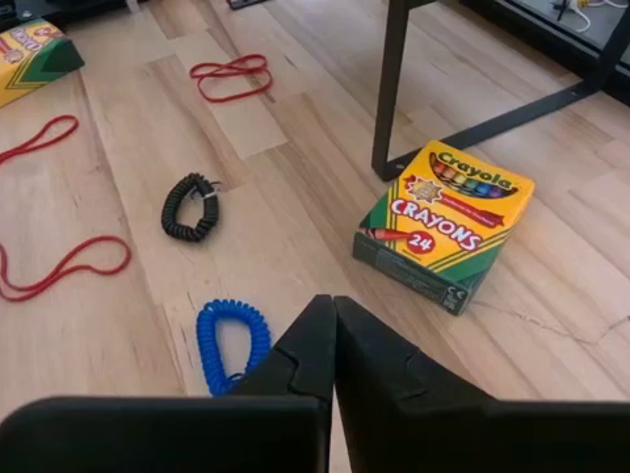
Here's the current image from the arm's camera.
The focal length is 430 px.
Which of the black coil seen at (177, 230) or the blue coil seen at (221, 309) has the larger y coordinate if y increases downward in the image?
The blue coil.

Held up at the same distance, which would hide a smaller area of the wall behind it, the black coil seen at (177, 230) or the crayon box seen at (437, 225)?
The black coil.

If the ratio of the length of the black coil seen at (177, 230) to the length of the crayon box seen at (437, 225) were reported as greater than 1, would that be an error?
Yes.

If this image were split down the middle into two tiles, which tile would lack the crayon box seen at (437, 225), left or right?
Left.

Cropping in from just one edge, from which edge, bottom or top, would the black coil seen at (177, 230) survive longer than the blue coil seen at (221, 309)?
Bottom.

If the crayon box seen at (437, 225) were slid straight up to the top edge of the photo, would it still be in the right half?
Yes.

